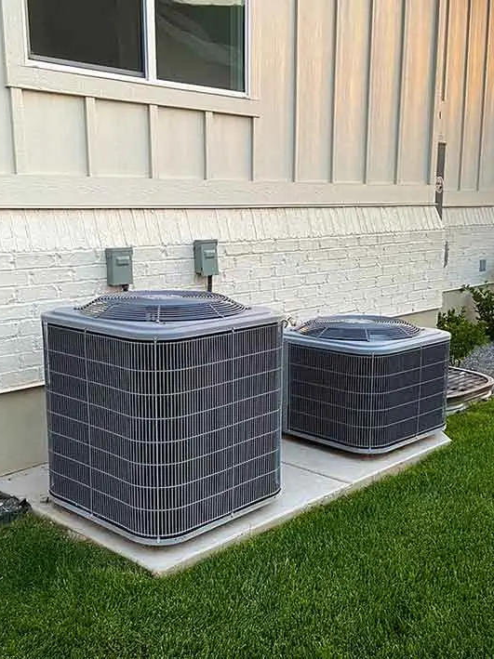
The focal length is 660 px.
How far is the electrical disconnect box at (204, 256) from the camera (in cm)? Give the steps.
Edge pixels: (205, 239), (207, 277)
Physical size ≈ 26.2 cm
Size in the image = √((207 - 205)² + (277 - 239)²) = 38 px
Depth = focal length · physical size / size in the image = 660 · 26.2 / 38 = 455.1 cm
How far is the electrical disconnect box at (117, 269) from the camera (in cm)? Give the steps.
Edge pixels: (118, 247), (118, 287)
Physical size ≈ 24.4 cm
Size in the image = 287 - 247 = 40 px
Depth = focal length · physical size / size in the image = 660 · 24.4 / 40 = 402.6 cm
